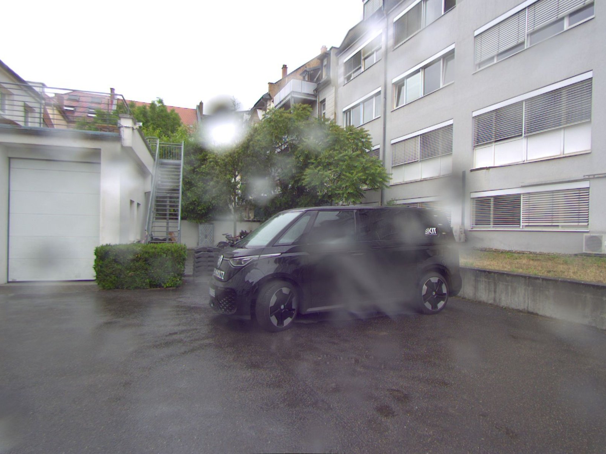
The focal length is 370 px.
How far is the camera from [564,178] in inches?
453

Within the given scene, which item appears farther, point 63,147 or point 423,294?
point 63,147

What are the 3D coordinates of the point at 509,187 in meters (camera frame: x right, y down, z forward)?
(7.24, -1.33, 13.21)

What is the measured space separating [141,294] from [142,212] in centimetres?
829

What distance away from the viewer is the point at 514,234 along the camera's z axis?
42.7 ft

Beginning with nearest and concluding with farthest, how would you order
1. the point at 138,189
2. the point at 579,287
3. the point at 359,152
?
the point at 579,287, the point at 138,189, the point at 359,152

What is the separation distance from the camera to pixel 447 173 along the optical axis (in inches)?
623

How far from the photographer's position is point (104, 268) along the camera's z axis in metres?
8.56

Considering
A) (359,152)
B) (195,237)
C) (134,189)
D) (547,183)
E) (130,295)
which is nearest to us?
(130,295)

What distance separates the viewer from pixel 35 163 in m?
10.5

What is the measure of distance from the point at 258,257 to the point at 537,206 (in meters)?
11.0

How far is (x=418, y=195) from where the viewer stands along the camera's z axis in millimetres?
17526

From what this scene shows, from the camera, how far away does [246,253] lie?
18.6 feet

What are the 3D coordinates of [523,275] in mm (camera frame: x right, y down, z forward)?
(4046, 865, 6895)

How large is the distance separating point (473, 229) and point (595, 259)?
5.57 m

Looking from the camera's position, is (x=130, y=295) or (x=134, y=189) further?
(x=134, y=189)

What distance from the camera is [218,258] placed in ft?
19.8

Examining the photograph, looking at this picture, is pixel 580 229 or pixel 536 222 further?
pixel 536 222

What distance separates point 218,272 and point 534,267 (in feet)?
20.3

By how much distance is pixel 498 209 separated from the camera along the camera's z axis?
1676 cm

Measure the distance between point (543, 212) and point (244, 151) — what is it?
12798mm

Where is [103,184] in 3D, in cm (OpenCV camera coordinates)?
(-557, -115, 1034)

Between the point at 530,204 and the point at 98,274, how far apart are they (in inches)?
521
